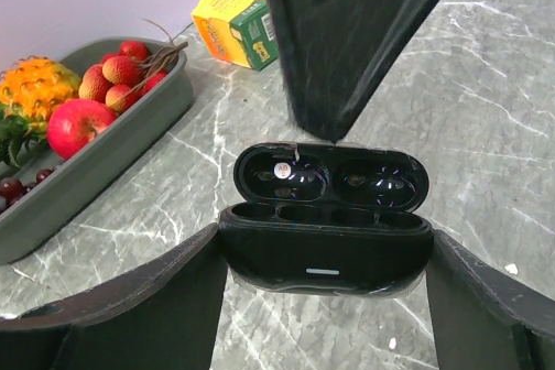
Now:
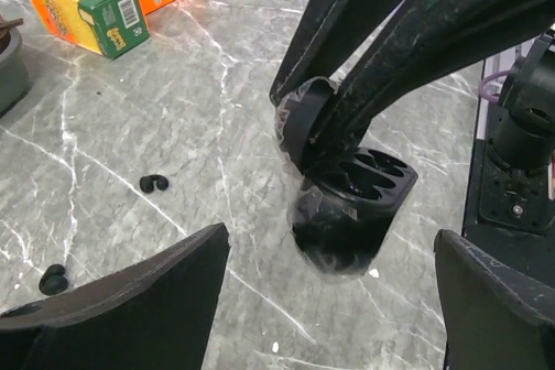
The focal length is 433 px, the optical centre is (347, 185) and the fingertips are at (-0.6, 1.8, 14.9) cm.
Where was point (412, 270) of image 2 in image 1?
out of view
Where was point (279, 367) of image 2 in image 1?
[395, 365]
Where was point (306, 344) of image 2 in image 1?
[427, 343]
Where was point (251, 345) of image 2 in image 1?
[367, 338]
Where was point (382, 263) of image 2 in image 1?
[522, 258]
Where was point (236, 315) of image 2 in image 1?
[353, 305]
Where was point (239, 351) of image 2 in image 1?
[354, 344]
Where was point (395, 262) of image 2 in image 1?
[539, 257]
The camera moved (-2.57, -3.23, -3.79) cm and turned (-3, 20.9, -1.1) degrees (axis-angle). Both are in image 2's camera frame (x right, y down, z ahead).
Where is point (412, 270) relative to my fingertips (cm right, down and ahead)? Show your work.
Match in image 1: out of view, so can't triangulate
Estimated depth ≈ 39.5 cm
Right of the camera = (x - centre x) * depth / focal length = (412 - 347) * 39.5 / 433 = 5.9 cm
Down from the camera = (y - centre y) * depth / focal length = (270 - 185) * 39.5 / 433 = 7.8 cm
From the fingertips = (right, down, depth) - fingertips = (5.9, 7.8, 39.5) - (-0.6, 1.8, 14.9) = (6.5, 6.0, 24.6) cm
Between the fingers? no
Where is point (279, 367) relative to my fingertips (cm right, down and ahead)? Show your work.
Match in image 1: (395, 365)
Lens distortion: small
Corrected for the turn = (395, 365) rotated by (3, -20.9, 1.1) degrees = (232, 343)
Shift in x = 232 - 279 = -47 px
Pixels from centre = 232 - 347 = -115 px
Depth = (focal length * move right - pixels from centre * move ahead) / shift = (433 * (-2.57) - (-115) * (-3.79)) / (-47) = (-1112.81 - 435.85) / (-47) = -1548.66 / (-47) = 33.0 cm
Right of the camera ≈ -5.3 cm
Down from the camera ≈ 14.0 cm
From the fingertips = (right, down, depth) - fingertips = (-5.3, 14.0, 33.0) - (-0.6, 1.8, 14.9) = (-4.7, 12.2, 18.1) cm
Between the fingers? no
